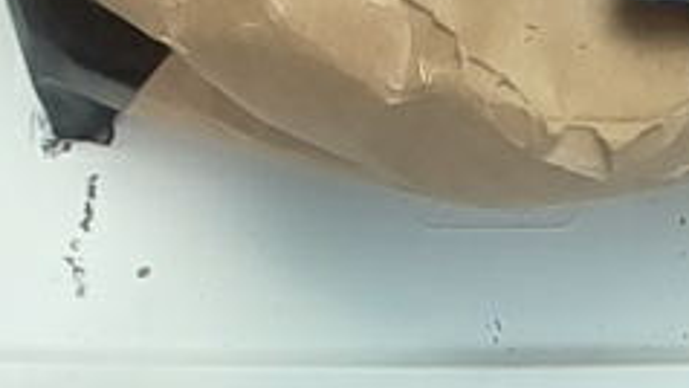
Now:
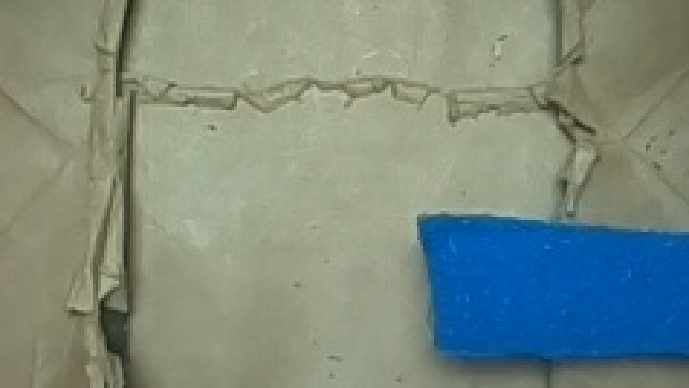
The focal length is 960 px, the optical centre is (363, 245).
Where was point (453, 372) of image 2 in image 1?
[625, 40]
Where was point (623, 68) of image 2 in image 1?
out of view
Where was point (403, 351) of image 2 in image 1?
[585, 25]
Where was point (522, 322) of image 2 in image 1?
out of view
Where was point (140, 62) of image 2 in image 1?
out of view
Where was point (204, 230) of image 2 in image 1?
out of view
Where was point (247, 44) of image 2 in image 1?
out of view
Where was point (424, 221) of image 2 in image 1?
out of view
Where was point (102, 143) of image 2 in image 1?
out of view
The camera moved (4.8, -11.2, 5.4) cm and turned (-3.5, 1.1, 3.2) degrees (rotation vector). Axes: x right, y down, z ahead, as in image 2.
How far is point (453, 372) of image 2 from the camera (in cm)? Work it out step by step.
Same point in image 1: (625, 40)
Lens distortion: small
Without the rotation = (625, 40) rotated by (3.5, -1.1, -3.2) degrees = (596, -35)
Shift in y = -35 - 372 = -407 px
Pixels from centre = -35 - 245 = -280 px
Depth = (focal length * move down - pixels from centre * move ahead) / shift = (960 * (-11.2) - (-280) * 5.4) / (-407) = (-10752 - (-1512)) / (-407) = -9240 / (-407) = 22.7 cm
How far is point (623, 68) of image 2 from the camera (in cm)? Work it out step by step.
Same point in image 1: out of view, so can't triangulate
Depth by eye ~ 22.0 cm
